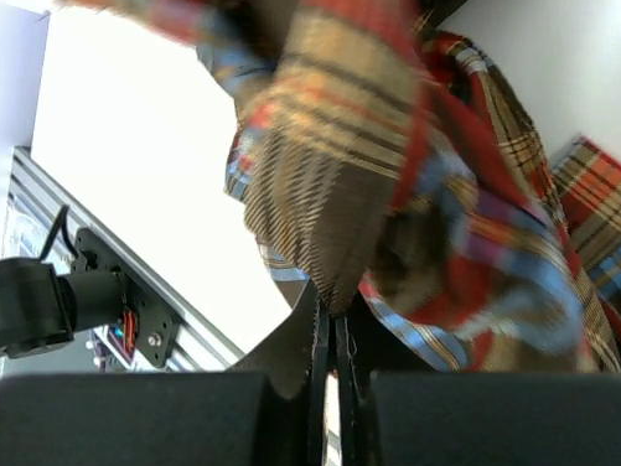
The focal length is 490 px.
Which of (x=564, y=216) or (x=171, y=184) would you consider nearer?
(x=564, y=216)

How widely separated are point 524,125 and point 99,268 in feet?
1.596

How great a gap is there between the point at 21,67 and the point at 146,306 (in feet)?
1.292

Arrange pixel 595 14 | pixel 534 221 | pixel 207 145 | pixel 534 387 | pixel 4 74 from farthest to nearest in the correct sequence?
pixel 4 74, pixel 207 145, pixel 595 14, pixel 534 221, pixel 534 387

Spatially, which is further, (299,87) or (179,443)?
(299,87)

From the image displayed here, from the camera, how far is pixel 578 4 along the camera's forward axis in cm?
25.0

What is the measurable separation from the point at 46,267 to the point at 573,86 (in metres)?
0.471

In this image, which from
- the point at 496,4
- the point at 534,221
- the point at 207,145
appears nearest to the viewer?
the point at 534,221

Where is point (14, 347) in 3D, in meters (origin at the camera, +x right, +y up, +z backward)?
(-0.262, -0.101, -0.444)

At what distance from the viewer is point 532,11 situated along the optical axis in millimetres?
266

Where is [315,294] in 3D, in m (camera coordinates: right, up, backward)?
(0.001, -0.016, -0.125)

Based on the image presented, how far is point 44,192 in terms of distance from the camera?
2.180 ft

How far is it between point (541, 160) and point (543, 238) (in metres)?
0.090

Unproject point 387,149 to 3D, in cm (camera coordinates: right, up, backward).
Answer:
(2.0, 2.2, -12.4)

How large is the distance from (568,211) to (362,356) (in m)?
0.223

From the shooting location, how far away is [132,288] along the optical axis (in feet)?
1.761

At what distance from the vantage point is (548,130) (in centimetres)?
26.7

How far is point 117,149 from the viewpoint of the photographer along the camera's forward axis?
0.547m

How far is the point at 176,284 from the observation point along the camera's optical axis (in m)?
0.500

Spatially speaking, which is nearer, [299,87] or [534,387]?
[534,387]

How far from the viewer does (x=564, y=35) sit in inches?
10.09

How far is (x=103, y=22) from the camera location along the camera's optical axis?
1.778ft

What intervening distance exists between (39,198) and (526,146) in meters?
0.644
